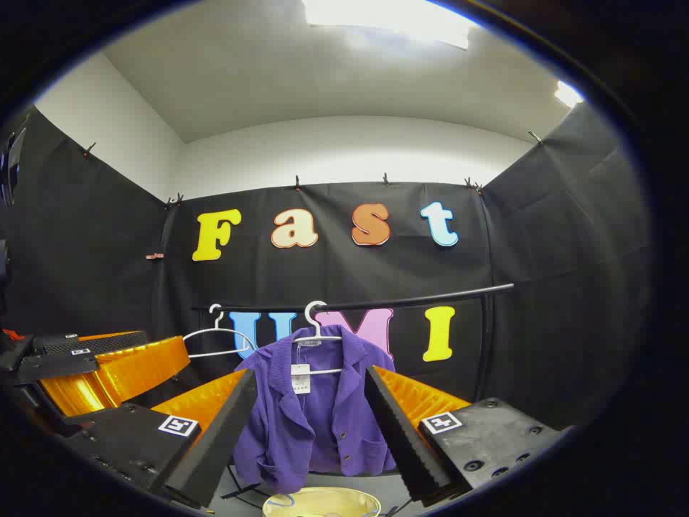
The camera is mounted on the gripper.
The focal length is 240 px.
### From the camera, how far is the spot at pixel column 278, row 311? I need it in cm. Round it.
53

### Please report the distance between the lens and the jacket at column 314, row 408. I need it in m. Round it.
0.44

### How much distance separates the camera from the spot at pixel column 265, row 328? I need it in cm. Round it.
92

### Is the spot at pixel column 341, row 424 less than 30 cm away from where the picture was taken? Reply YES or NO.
NO.

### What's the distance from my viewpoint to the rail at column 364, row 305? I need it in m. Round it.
0.45

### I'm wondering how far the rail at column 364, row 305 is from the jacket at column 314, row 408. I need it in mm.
317

